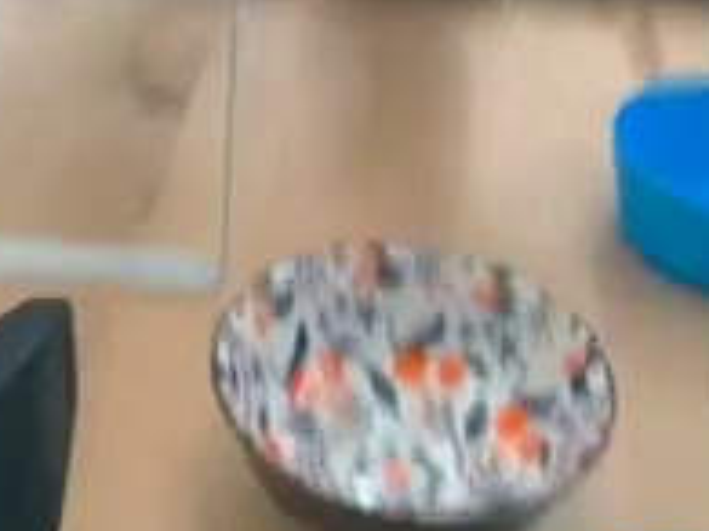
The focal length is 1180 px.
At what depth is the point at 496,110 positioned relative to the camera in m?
0.624

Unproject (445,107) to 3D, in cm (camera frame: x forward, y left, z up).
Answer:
(62.3, -4.7, 8.5)

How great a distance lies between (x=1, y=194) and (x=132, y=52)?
0.152 metres

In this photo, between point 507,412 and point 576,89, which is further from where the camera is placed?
point 576,89

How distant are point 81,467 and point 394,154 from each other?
25.8cm

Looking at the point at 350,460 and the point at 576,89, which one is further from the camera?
the point at 576,89

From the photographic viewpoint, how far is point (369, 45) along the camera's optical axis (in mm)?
676

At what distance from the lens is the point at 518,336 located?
0.388m

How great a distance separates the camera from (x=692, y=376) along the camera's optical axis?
1.518ft

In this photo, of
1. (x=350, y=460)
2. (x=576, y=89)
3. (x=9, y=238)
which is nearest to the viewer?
(x=350, y=460)

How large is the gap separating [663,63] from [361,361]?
1.212 ft

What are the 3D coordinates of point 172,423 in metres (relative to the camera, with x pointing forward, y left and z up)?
(0.401, 0.062, -0.053)

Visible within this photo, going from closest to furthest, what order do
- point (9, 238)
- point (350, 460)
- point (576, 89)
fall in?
point (350, 460) < point (9, 238) < point (576, 89)

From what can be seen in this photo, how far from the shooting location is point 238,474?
1.259 ft

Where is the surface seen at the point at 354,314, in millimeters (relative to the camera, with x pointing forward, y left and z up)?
(399, 1, -16)

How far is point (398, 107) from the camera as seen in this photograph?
620 millimetres

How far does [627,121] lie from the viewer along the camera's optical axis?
530mm

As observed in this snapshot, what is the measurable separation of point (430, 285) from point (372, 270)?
0.020 metres

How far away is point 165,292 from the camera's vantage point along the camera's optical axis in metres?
0.461

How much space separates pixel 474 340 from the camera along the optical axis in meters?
0.398

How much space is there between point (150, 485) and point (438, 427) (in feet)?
0.309

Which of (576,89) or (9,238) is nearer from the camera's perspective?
(9,238)

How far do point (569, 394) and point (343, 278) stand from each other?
0.271ft
